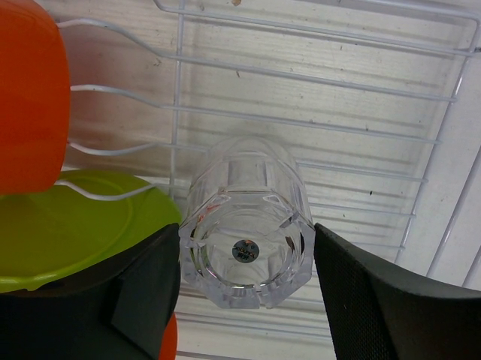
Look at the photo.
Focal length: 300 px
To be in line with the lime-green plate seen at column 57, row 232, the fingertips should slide eleven centimetres left.
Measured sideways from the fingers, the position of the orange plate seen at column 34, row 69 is ten centimetres left.
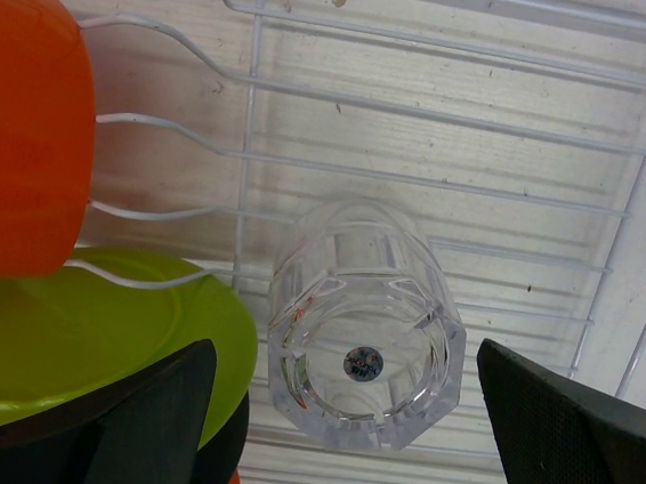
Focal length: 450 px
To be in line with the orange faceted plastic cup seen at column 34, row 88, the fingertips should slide nine centimetres left.
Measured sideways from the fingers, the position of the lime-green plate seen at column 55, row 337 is eleven centimetres left.
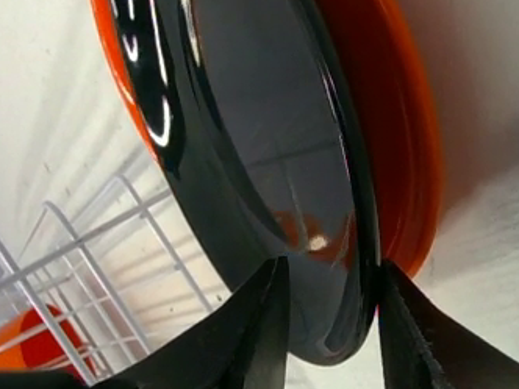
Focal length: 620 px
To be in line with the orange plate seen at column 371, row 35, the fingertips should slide one centimetre right.
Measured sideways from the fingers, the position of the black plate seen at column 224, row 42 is three centimetres left.
